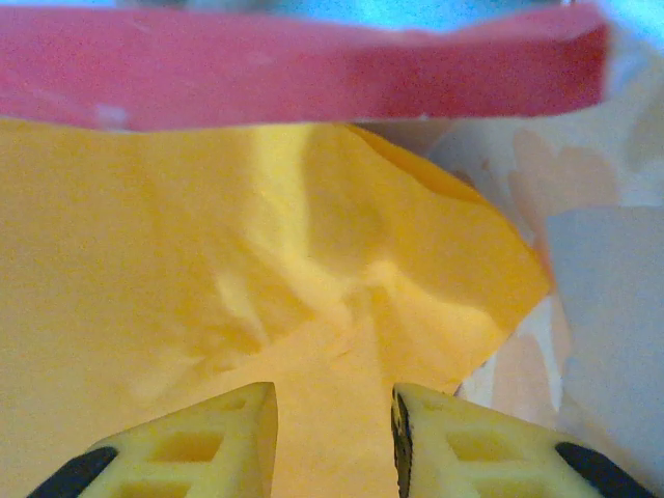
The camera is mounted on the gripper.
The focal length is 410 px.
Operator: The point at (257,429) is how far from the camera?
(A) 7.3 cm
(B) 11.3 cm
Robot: A
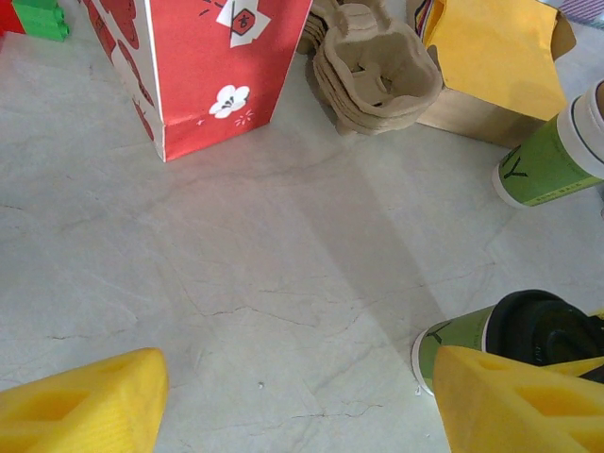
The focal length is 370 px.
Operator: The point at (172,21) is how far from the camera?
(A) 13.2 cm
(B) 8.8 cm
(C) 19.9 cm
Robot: C
